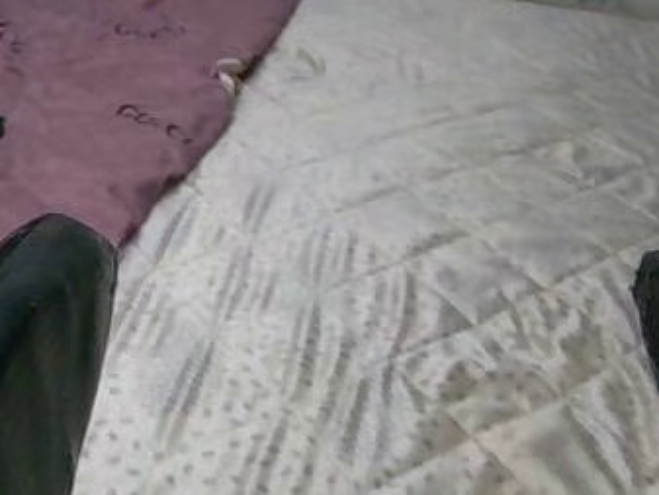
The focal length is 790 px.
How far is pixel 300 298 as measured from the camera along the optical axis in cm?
66.0

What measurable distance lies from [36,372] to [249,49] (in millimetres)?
959

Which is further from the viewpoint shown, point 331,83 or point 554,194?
point 331,83

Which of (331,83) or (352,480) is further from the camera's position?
(331,83)

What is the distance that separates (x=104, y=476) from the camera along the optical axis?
0.51m

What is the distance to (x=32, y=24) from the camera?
38.65 inches

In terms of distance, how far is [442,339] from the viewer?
0.64 m

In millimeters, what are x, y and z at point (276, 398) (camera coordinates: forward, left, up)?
(571, 38, -107)

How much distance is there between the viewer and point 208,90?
889 millimetres

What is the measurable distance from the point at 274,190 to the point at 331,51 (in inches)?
13.90

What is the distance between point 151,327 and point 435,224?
11.49 inches

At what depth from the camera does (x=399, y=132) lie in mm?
902

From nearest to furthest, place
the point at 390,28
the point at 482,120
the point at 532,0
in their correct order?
the point at 482,120 < the point at 390,28 < the point at 532,0

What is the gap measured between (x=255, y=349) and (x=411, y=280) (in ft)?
0.52

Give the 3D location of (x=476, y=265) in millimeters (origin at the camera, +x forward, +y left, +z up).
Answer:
(719, -130, -16)

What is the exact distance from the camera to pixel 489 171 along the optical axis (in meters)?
0.85

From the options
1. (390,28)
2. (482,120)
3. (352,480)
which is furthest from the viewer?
(390,28)

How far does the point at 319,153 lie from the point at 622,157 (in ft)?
1.12

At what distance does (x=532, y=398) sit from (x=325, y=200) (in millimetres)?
286

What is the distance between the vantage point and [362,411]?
56.9cm

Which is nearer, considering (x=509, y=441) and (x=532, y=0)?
(x=509, y=441)

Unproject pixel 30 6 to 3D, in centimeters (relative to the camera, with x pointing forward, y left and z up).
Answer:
(101.8, 38.7, 31.0)

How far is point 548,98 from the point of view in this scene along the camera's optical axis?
1.01m
